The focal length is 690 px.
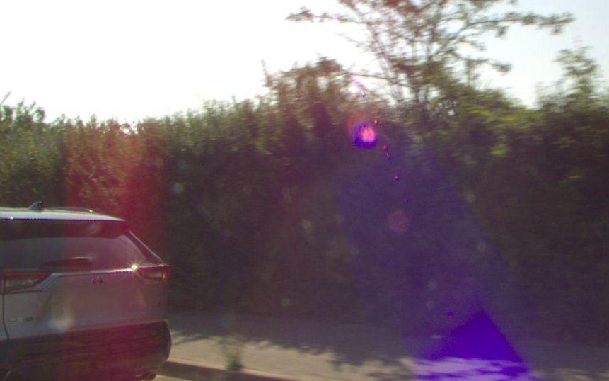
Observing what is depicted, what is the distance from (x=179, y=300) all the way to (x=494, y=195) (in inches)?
177

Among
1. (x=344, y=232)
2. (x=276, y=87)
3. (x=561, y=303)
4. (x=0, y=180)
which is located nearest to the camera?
(x=561, y=303)

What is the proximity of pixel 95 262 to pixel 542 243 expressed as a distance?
16.6 feet

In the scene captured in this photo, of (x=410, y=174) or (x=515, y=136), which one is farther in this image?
(x=410, y=174)

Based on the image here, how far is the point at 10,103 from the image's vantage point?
21.5 m

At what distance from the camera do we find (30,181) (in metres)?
14.2

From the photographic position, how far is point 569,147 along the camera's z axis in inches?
303

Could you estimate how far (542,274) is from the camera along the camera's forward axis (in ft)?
25.6

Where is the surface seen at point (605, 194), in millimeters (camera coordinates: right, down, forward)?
(3446, 37, 7557)

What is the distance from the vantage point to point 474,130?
28.9 ft

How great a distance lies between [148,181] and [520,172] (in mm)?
6698

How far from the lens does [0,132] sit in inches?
726

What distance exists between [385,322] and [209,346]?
12.8 feet

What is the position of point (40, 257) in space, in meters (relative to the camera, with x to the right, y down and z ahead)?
(-1.64, 0.41, 4.69)

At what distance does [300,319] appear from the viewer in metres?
9.60

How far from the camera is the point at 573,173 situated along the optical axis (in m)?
7.62

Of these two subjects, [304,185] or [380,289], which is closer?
[380,289]

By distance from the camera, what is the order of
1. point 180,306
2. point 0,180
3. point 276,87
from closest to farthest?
point 180,306 < point 276,87 < point 0,180

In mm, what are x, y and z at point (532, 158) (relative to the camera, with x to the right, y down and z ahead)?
(2737, -377, 8032)

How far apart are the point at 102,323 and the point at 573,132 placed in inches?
222

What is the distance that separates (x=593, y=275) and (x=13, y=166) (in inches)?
474

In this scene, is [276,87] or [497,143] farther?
[276,87]

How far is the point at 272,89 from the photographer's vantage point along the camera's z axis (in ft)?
35.0
